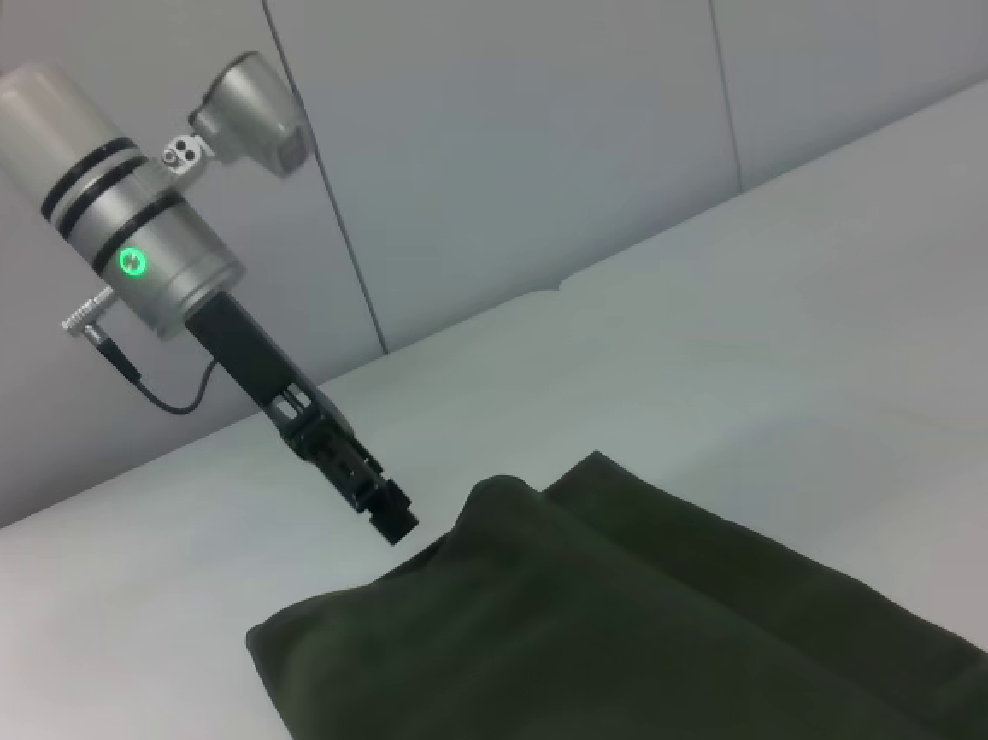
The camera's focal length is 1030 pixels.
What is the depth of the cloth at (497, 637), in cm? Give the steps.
Actual size ≈ 33.2 cm
Edges: (248, 637), (954, 637)
Apparent size = 954 − 248 = 706 px
Distance from the camera = focal length × actual size / apparent size = 1030 × 33.2 / 706 = 48.4 cm
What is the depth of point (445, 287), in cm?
91.1
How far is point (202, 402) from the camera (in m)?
0.863
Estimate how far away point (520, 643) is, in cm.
48.2
